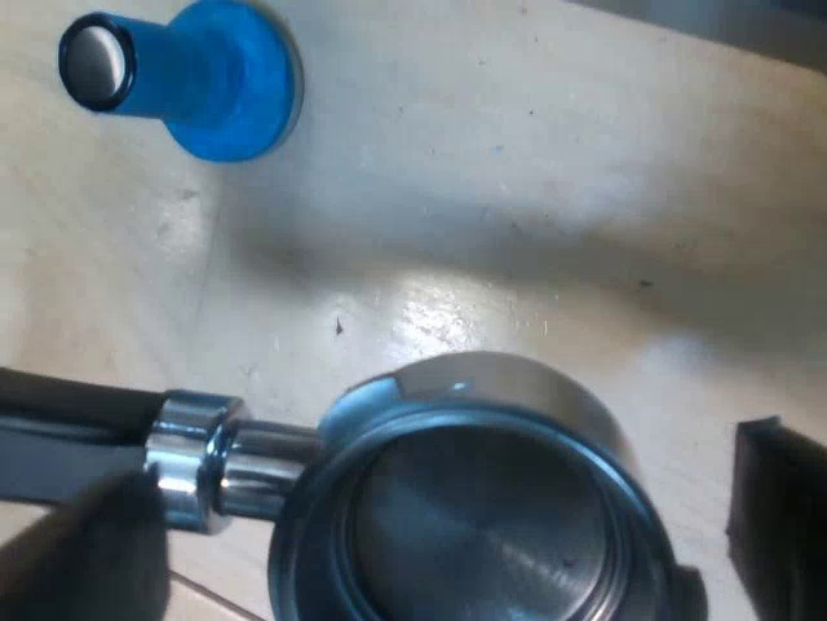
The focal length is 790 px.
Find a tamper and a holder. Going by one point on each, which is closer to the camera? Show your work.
Tamper: at (194, 78), depth: about 22.2 cm
Holder: at (465, 518), depth: about 12.2 cm
Comparison: 12.2 < 22.2
Answer: holder
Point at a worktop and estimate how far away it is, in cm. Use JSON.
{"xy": [517, 168], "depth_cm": 24.1}
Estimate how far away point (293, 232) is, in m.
0.268
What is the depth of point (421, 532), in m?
0.123
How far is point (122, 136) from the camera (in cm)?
28.1
